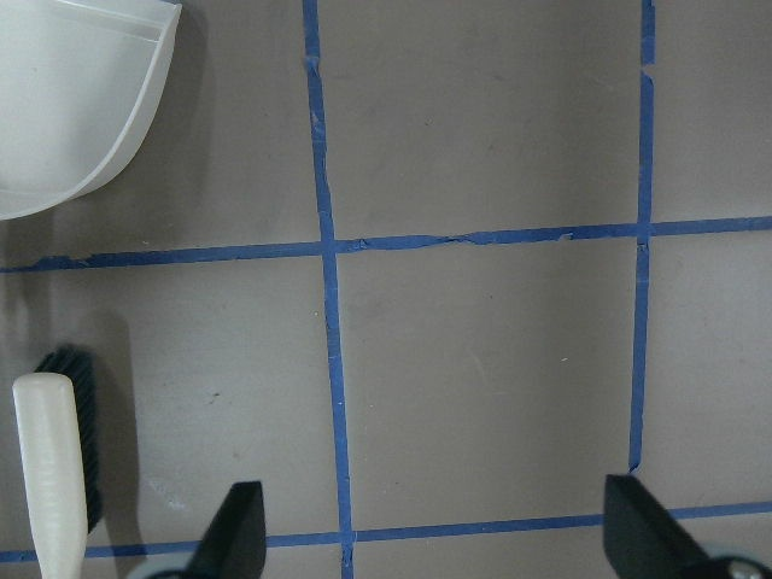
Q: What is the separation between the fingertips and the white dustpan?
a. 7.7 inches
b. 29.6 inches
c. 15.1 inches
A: c
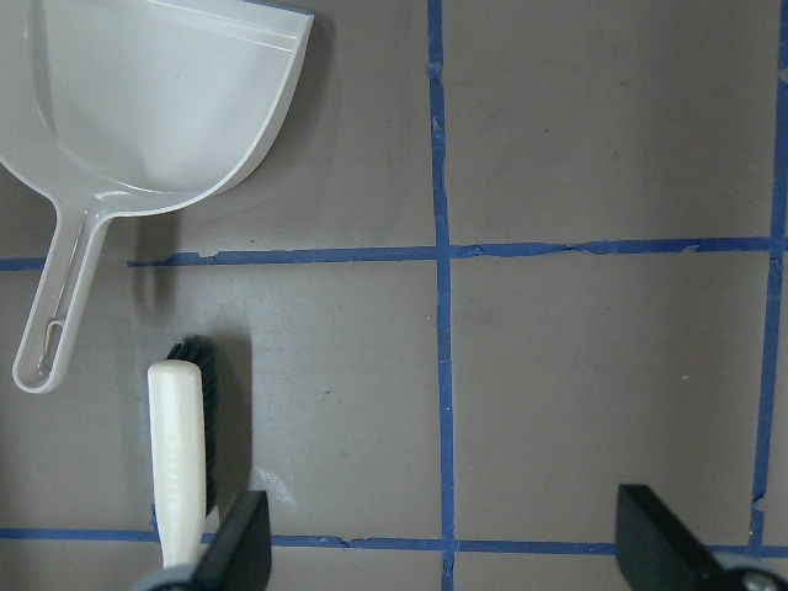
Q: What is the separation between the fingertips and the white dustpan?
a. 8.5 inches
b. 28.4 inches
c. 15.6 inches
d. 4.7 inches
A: c
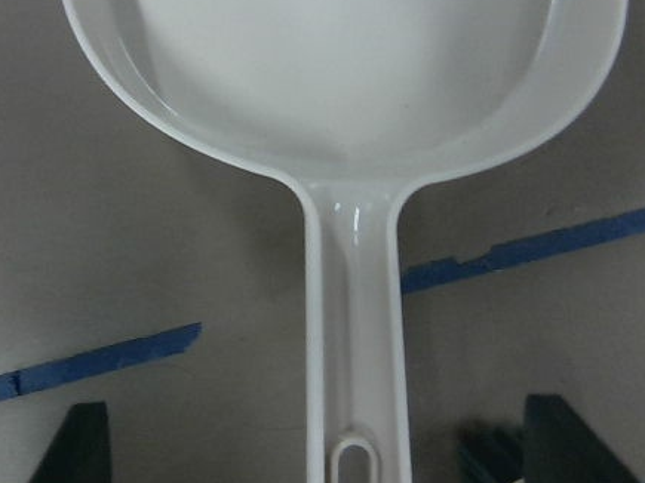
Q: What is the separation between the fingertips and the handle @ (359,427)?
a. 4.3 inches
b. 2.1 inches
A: b
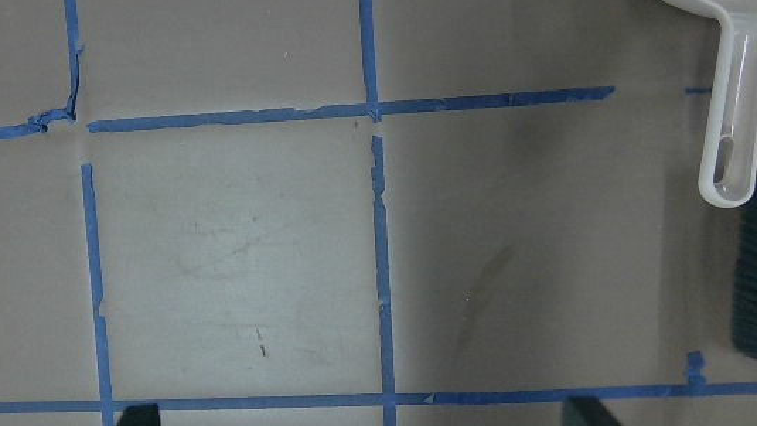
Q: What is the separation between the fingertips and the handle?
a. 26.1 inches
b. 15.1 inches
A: b
